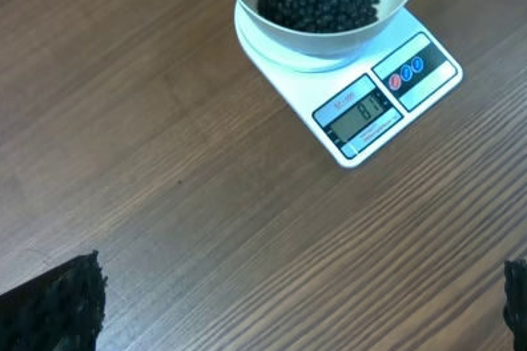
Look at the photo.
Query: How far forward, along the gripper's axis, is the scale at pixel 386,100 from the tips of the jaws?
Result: 299 mm
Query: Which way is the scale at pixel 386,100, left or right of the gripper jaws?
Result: right
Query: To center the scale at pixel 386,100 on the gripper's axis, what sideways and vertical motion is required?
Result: right 67 mm, then down 79 mm
